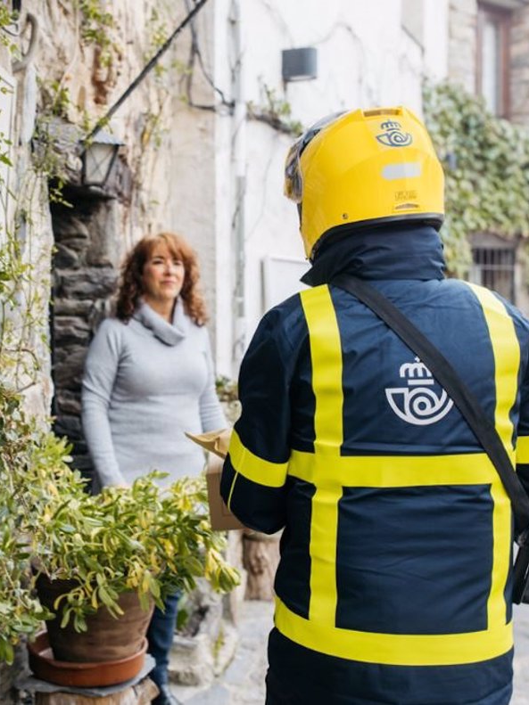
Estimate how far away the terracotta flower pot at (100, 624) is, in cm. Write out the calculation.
Edges: (41, 604), (154, 604)
Physical size ≈ 33.5 cm
Size in pixels = 154 - 41 = 113 px
Focal length ≈ 1000 px
Distance = focal length · physical size / size in pixels = 1000 · 33.5 / 113 = 296.5 cm
